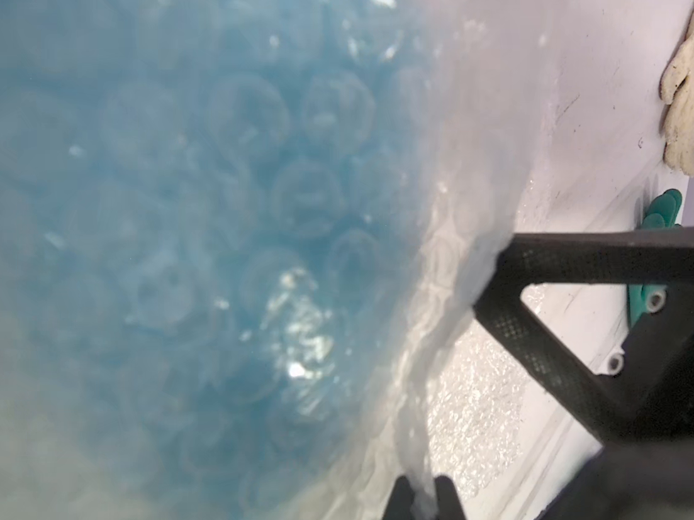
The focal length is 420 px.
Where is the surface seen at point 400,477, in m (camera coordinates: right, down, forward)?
(0.011, 0.040, 0.083)

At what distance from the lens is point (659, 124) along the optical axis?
35.3 centimetres

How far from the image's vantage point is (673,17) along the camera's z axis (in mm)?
327

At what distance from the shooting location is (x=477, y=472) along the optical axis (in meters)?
0.259

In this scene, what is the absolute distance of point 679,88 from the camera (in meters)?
0.356

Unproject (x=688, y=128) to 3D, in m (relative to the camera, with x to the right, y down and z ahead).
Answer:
(0.360, -0.132, 0.386)

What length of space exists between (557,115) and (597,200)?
3.65 inches

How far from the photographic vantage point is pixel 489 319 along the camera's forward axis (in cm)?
10.7

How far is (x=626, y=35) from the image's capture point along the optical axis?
10.97 inches

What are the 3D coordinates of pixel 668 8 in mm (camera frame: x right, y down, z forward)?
(276, -204, 316)

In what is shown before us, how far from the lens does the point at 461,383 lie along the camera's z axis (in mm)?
230

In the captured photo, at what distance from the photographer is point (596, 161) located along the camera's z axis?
280 mm

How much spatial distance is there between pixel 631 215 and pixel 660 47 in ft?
0.451

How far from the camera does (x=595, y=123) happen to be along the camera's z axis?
27.1 centimetres
